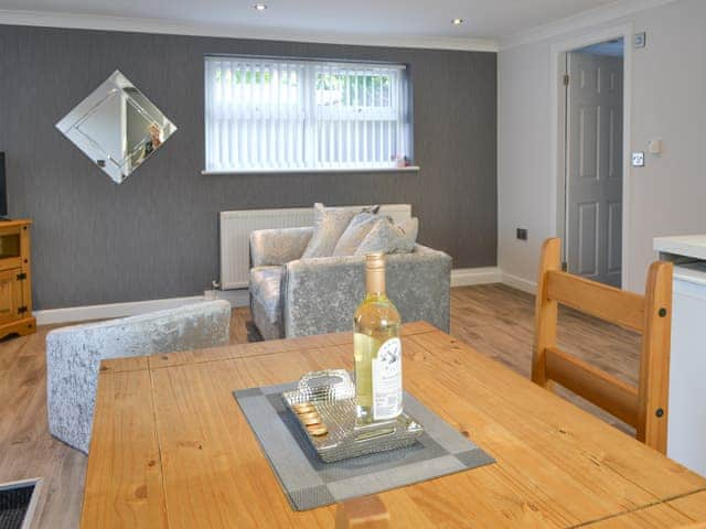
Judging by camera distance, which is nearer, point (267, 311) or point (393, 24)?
point (267, 311)

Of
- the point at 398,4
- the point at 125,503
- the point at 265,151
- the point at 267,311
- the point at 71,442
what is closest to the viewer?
the point at 125,503

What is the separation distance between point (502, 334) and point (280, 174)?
7.81ft

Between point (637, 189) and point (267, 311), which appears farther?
point (637, 189)

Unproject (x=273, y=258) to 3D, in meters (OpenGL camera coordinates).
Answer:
(-0.58, 0.04, -4.79)

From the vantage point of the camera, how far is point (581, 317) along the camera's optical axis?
512 centimetres

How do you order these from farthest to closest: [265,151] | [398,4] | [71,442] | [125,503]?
[265,151] → [398,4] → [71,442] → [125,503]

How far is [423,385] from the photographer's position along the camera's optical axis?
1305mm

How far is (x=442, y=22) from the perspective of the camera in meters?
5.40

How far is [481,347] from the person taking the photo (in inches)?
171

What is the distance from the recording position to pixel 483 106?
637cm

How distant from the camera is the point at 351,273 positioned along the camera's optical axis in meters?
3.47

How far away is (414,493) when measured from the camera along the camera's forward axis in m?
0.88

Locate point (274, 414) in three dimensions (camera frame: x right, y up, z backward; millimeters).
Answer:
(-139, -265, -1157)

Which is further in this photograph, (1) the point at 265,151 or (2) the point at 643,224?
(1) the point at 265,151

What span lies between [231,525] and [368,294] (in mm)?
378

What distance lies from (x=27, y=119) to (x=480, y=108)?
3.97 meters

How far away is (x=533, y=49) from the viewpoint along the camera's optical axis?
229 inches

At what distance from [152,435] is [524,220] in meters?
5.45

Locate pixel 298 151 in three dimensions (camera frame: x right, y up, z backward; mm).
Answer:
(-485, 1004, -5844)

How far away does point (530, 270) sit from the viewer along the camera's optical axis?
610 centimetres

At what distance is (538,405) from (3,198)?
465 centimetres

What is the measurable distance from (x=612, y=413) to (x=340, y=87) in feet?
16.5
